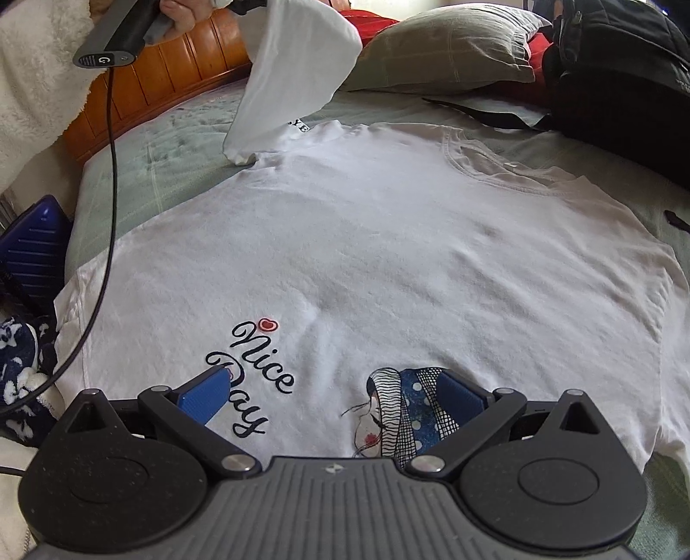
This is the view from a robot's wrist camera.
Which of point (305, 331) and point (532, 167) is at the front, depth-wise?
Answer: point (305, 331)
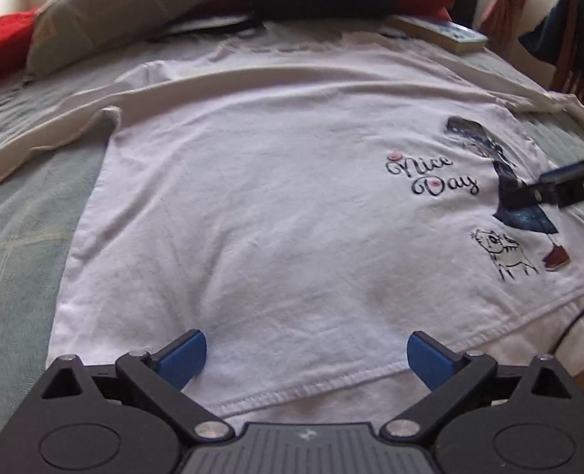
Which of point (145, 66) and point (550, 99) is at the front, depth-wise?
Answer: point (145, 66)
